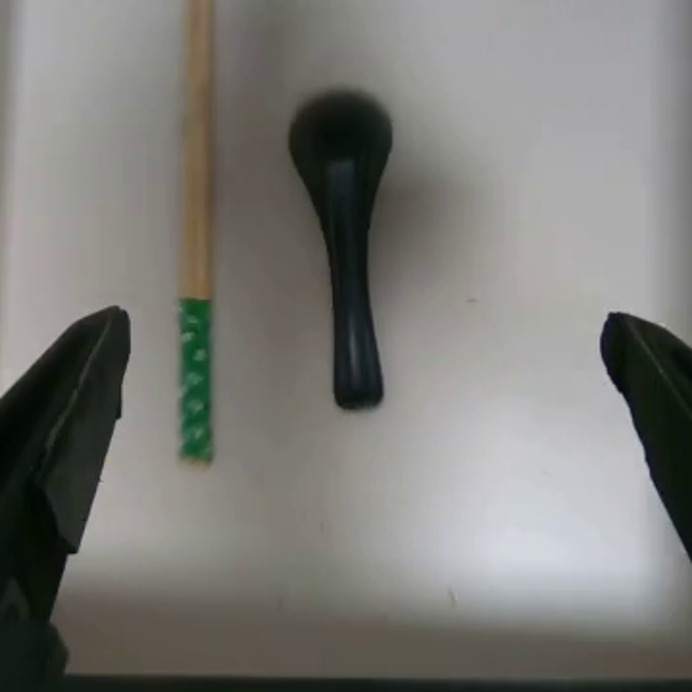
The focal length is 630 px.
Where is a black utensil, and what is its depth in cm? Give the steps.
Location: (341, 123)
Edge pixels: (340, 93), (340, 404)
Size in pixels = 404 - 93 = 311 px
Real size ~ 14.4 cm
Depth = focal length * real size / size in pixels = 630 * 14.4 / 311 = 29.2 cm
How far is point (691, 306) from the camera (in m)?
0.277
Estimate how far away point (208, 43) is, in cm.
30.3
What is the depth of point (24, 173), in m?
0.300
